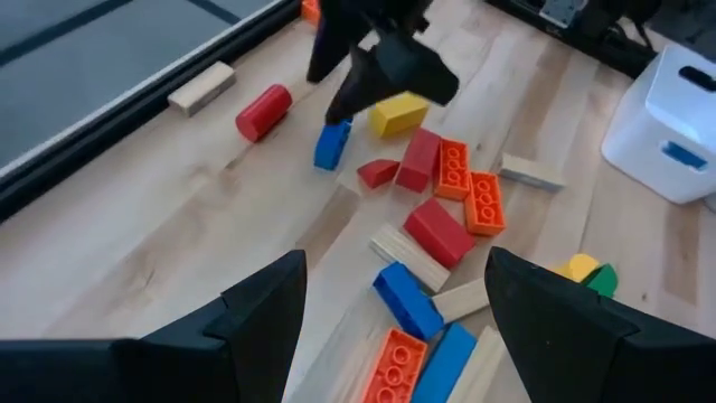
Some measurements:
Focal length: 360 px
(1) If something were placed exactly halfway between the wooden block @ (190, 99) and the blue brick @ (408, 302), would it appear to the left of the wooden block @ (190, 99)?
Solution: no
(2) Is the right half of the image free of the wooden block @ (190, 99)?
Solution: yes
(3) For 'the gripper does not have the red block @ (439, 233) on its ___ side' to be accurate in the camera view, which word goes in the blank, left or right?
Solution: left
